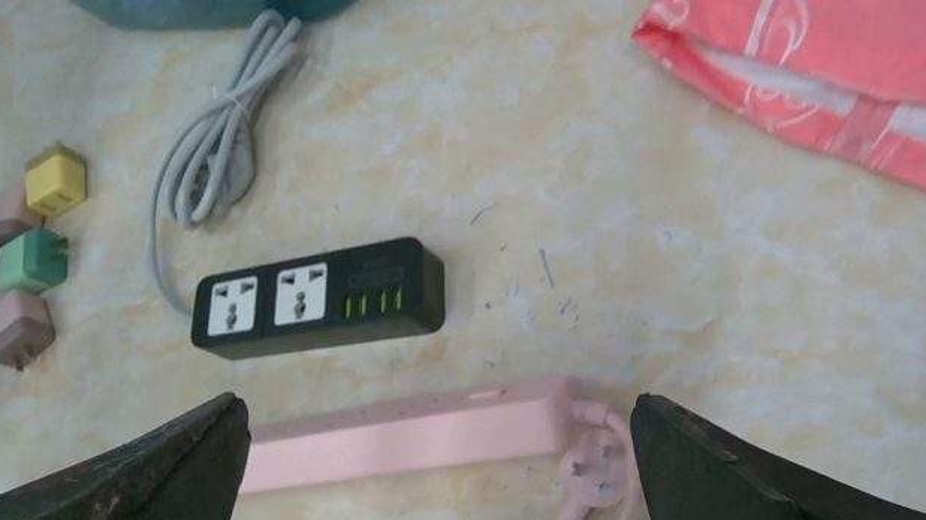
end effector to the black power strip axial: 16.4 cm
sideways alignment to the black power strip: 5.4 cm left
